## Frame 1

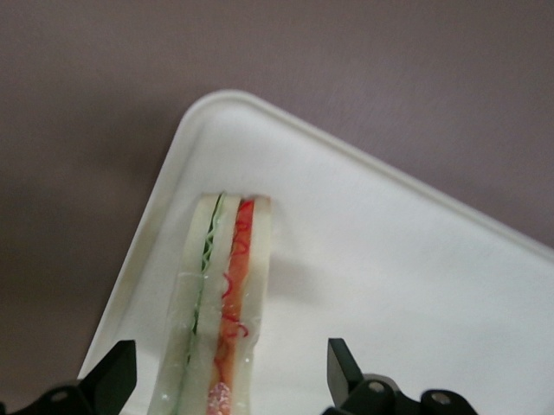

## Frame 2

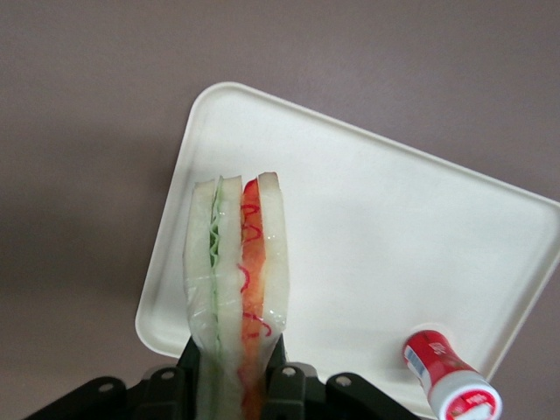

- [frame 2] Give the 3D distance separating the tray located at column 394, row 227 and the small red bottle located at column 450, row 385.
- 0.148 meters.
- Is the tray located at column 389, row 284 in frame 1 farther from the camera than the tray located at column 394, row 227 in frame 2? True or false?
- False.
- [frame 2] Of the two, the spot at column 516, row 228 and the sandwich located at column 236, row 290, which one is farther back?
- The spot at column 516, row 228.
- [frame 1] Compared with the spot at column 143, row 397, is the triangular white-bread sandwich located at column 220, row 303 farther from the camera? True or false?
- False.
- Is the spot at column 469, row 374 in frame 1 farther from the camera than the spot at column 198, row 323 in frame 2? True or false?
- True.
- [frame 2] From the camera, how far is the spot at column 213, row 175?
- 0.304 meters.
